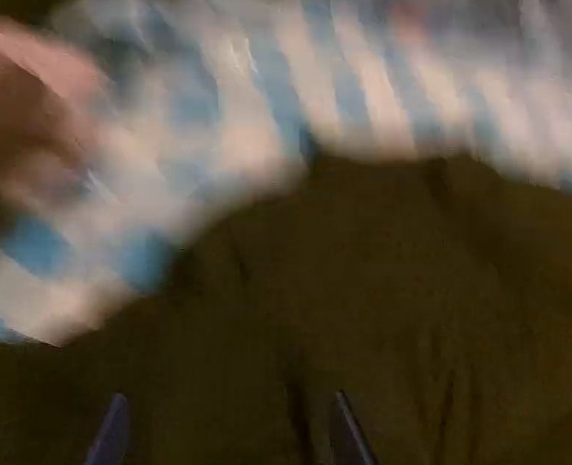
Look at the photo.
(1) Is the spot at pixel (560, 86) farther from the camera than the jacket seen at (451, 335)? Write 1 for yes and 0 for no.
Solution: 1
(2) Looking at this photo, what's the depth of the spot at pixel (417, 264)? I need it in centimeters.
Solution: It's about 28.9 centimeters away.
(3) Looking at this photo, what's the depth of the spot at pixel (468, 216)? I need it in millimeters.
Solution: Depth: 372 millimeters.
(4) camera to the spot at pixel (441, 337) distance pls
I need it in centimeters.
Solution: Its depth is about 23.7 centimeters.
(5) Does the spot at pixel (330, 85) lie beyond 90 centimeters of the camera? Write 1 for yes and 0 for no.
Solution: 0
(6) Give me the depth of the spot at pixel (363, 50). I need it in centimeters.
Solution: About 67.1 centimeters.
